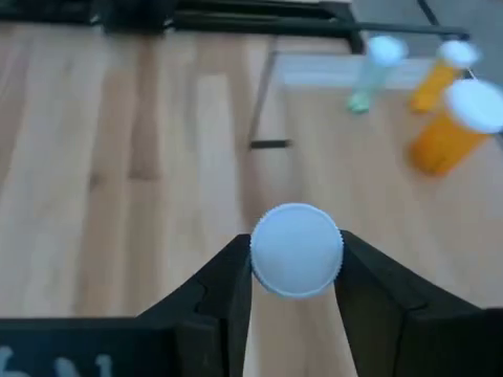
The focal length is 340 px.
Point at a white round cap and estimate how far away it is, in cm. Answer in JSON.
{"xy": [297, 239], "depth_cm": 9.7}
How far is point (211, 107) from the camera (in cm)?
48.2
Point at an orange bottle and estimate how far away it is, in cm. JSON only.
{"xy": [480, 111], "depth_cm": 23.3}
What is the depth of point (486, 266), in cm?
24.7
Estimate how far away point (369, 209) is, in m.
0.256
